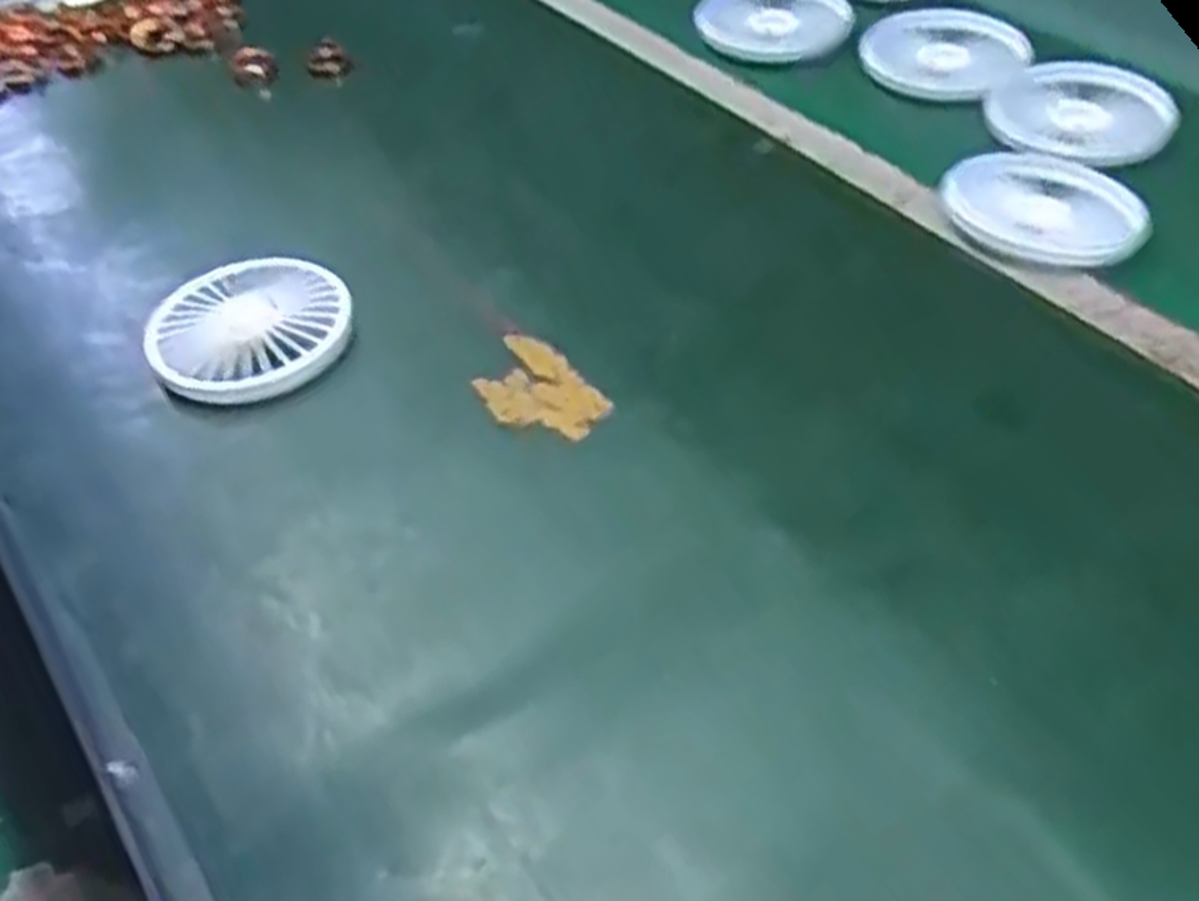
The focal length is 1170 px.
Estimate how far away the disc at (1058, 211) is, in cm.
55.2
